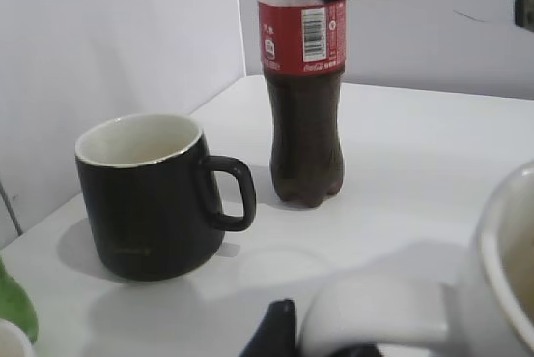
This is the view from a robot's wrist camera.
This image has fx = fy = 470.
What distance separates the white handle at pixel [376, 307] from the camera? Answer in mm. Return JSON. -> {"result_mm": 89}
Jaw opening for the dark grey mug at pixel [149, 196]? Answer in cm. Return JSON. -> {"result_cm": 10.7}
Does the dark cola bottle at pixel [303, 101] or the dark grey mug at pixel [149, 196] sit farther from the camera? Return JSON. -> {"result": "dark cola bottle"}
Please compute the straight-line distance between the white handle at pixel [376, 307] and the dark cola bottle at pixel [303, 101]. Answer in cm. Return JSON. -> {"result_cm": 27.4}
